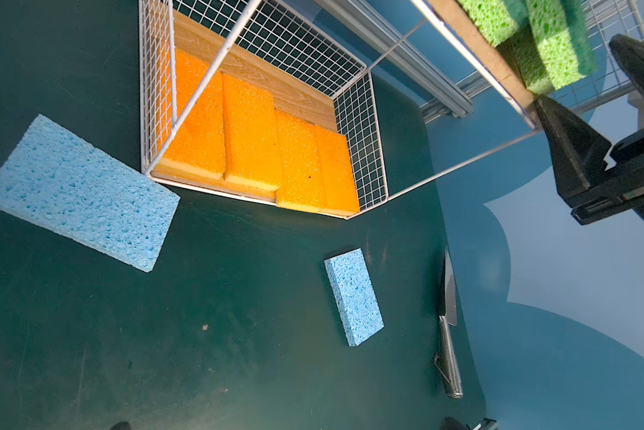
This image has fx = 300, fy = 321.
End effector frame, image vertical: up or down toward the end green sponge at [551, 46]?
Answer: Up.
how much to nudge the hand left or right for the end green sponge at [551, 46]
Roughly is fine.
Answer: 16 cm right.
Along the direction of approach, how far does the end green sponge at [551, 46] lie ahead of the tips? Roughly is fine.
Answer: 16 cm.
